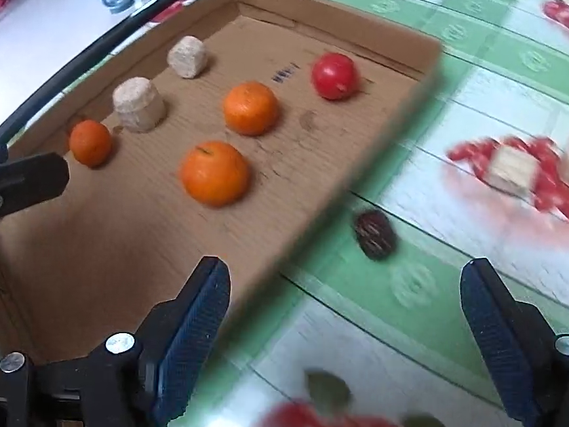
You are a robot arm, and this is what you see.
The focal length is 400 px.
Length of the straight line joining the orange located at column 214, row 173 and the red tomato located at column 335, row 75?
about 9.5 centimetres
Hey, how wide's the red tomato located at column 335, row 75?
about 2.9 centimetres
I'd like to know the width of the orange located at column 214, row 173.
about 3.6 centimetres
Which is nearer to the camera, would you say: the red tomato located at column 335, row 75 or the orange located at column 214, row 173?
the orange
